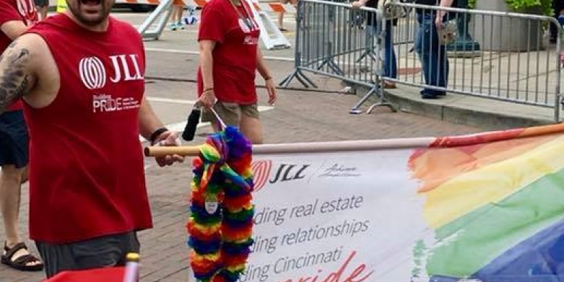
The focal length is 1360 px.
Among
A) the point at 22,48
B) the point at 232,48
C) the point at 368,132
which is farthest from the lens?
the point at 368,132

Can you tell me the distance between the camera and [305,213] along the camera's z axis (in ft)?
18.5

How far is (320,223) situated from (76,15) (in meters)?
1.71

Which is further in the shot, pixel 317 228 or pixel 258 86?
pixel 258 86

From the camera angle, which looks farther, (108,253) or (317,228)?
(317,228)

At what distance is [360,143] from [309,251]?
0.52m

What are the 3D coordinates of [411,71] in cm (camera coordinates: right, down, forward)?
(148, -80, 1566)

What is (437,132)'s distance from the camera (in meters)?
13.4

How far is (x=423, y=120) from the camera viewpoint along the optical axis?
14.2m

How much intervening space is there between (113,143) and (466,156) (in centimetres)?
220

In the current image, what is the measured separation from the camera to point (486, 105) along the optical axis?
1425 centimetres

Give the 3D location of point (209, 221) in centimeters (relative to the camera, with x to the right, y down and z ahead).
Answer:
(-27, 30, 498)

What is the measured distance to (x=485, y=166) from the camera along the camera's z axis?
245 inches

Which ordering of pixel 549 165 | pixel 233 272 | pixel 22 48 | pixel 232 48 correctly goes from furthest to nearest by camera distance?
pixel 232 48 > pixel 549 165 > pixel 233 272 > pixel 22 48

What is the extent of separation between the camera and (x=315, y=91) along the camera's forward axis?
54.5 feet

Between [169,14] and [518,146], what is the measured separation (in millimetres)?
19135

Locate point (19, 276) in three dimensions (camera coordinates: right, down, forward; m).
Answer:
(-1.47, 0.76, 7.56)

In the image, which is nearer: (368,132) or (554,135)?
(554,135)

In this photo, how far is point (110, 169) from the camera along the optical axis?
175 inches

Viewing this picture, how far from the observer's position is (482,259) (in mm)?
6248

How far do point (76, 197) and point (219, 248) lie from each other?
842 millimetres

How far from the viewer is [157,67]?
62.7 ft

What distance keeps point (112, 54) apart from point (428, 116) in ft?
33.4
